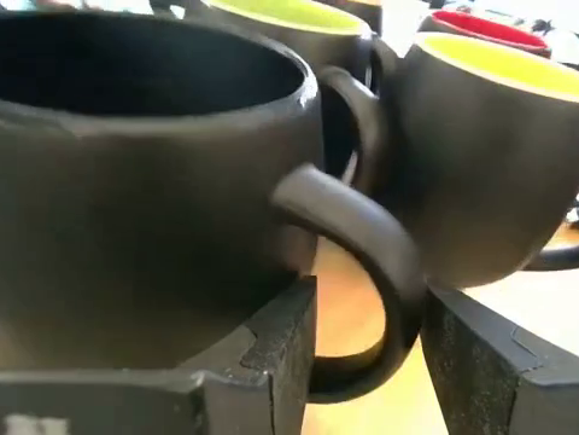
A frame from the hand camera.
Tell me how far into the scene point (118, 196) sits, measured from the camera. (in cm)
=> approx. 7.4 centimetres
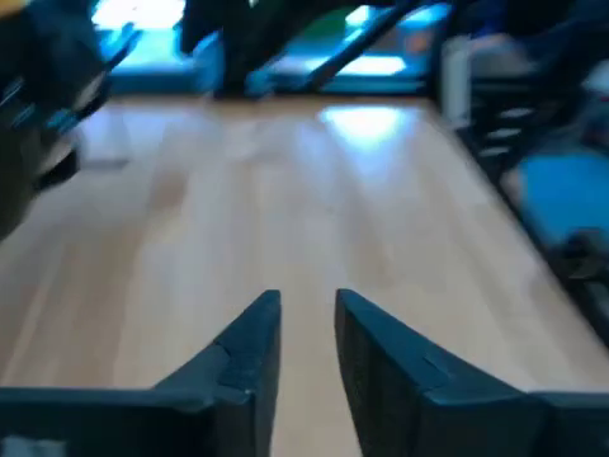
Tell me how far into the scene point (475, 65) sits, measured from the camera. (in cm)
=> approx. 83.6 centimetres
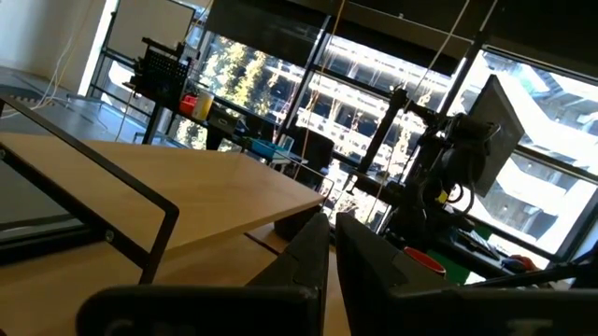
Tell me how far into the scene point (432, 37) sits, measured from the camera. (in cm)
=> approx. 288.9 centimetres
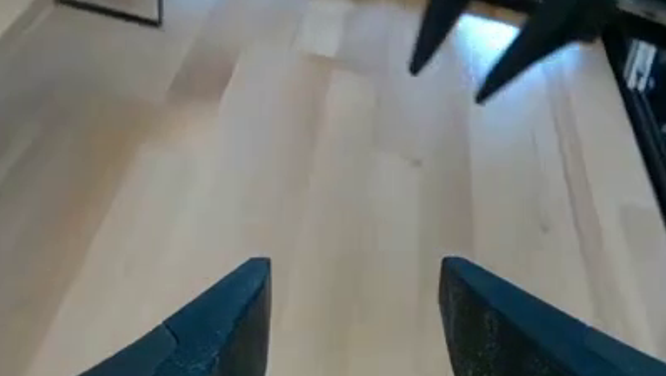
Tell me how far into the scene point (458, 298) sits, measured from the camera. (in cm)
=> approx. 9.6 centimetres
